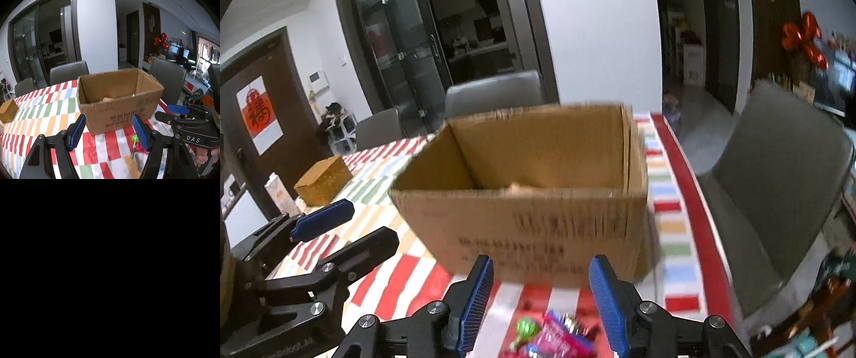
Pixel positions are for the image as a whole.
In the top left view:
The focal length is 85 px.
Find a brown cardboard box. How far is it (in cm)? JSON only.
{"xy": [118, 104], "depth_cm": 18.5}
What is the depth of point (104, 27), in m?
0.989
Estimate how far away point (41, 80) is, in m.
1.295
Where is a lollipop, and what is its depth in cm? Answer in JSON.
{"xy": [134, 139], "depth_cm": 22.1}
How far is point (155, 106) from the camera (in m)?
0.240
